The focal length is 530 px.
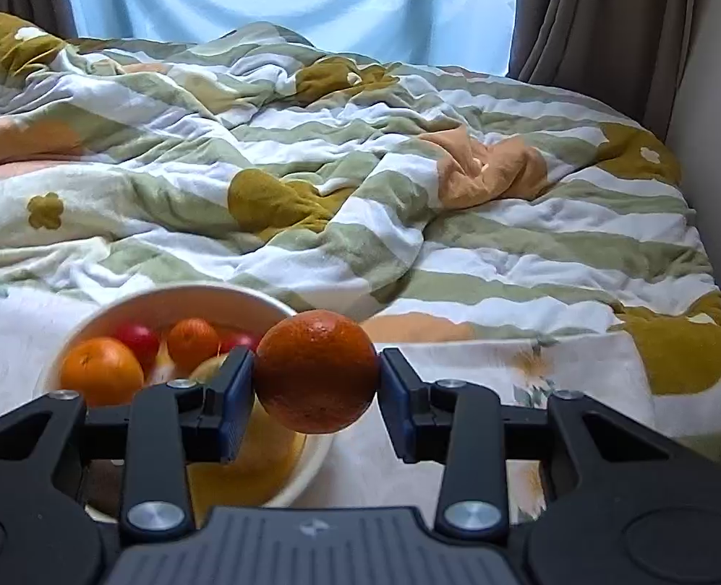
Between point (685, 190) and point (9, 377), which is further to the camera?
point (685, 190)

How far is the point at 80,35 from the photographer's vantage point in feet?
4.354

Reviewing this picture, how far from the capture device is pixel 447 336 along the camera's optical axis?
1.899ft

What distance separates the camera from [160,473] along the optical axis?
0.224 feet

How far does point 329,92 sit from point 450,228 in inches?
17.96

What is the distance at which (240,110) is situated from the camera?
38.82 inches

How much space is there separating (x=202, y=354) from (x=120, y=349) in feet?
0.180

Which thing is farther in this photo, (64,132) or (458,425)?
(64,132)

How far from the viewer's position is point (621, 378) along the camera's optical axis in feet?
1.192

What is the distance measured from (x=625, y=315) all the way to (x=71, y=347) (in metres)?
0.604

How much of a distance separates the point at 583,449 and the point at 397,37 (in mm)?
1474

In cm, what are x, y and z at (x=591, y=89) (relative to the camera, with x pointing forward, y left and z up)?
(122.5, -60.5, 50.1)

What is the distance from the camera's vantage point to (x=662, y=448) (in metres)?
0.074

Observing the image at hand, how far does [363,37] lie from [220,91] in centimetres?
57.4

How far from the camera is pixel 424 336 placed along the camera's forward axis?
1.893 feet

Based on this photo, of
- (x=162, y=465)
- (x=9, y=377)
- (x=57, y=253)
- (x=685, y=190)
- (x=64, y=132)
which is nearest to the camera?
(x=162, y=465)

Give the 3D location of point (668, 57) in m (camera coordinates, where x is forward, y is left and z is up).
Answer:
(1.045, -0.754, 0.532)

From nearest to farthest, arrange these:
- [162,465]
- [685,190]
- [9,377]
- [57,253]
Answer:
[162,465] → [9,377] → [57,253] → [685,190]

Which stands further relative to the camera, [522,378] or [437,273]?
[437,273]

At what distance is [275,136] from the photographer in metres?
0.949

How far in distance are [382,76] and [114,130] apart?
0.569 metres

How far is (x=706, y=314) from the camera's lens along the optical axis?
55.8 cm

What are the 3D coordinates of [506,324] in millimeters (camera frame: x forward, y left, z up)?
(597, -166, -38)
